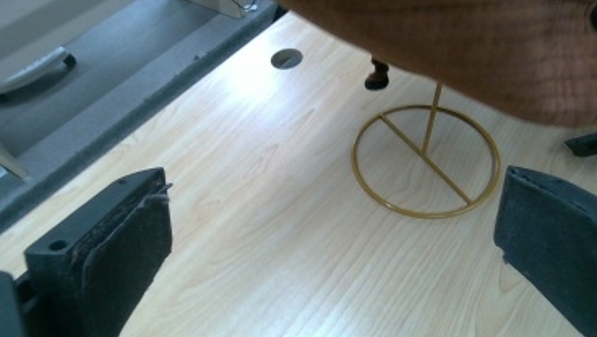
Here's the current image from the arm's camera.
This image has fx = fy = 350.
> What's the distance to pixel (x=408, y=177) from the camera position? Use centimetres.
38.8 centimetres
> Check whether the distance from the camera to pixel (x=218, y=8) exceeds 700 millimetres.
yep
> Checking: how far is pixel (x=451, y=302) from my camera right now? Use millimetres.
309 millimetres
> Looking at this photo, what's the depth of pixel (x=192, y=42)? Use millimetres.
1678 millimetres
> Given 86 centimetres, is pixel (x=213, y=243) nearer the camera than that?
yep
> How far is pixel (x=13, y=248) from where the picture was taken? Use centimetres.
40.8 centimetres
